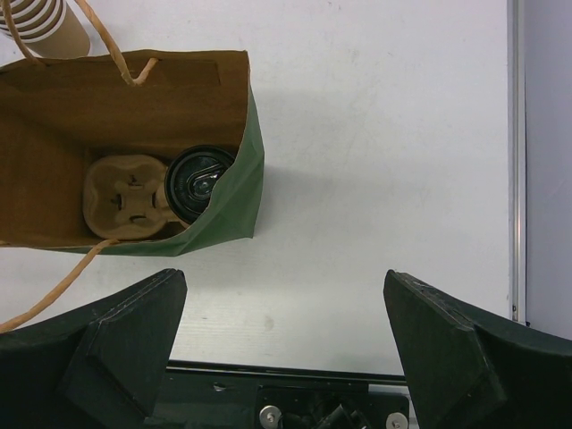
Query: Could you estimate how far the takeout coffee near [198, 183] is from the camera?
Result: That's 36.4 centimeters.
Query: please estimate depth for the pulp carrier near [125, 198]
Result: It's roughly 47.7 centimeters from the lens.
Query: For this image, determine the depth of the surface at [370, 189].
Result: Estimated at 49.8 centimeters.
